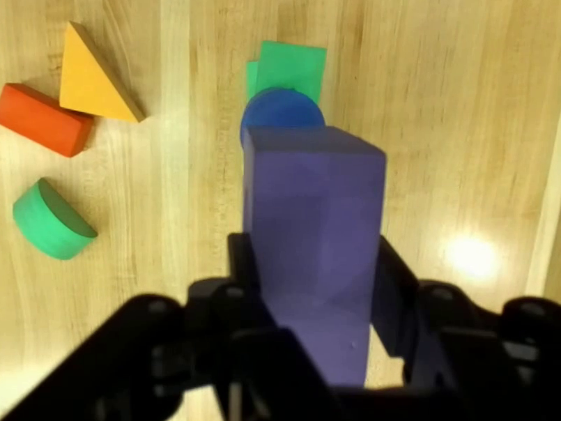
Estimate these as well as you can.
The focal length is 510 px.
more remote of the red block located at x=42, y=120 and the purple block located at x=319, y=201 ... red block
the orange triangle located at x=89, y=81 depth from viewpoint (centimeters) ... 43.0
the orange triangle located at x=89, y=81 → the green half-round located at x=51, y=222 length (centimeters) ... 13.4
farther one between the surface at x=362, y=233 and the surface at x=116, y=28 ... surface at x=116, y=28
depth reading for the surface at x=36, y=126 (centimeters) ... 43.2
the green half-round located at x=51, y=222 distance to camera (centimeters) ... 45.4
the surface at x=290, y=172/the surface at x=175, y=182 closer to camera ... surface at x=290, y=172
